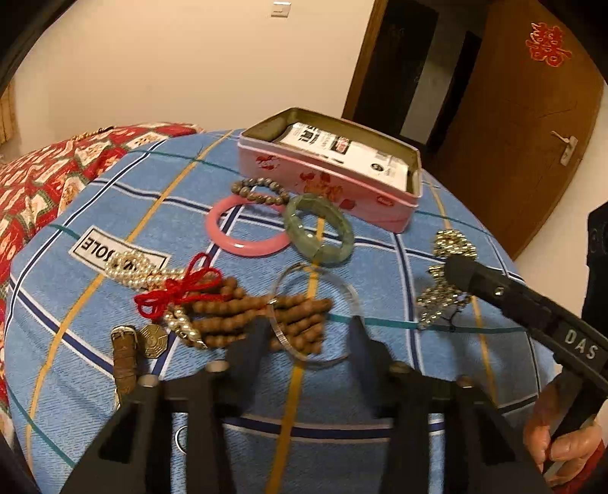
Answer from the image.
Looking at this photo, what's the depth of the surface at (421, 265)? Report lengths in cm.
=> 20.2 cm.
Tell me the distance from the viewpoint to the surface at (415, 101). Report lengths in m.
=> That's 2.209 m.
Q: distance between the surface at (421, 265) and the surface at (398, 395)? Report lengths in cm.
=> It comes to 16.2 cm.
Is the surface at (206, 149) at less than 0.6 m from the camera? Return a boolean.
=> True
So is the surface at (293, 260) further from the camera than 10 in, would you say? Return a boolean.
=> False
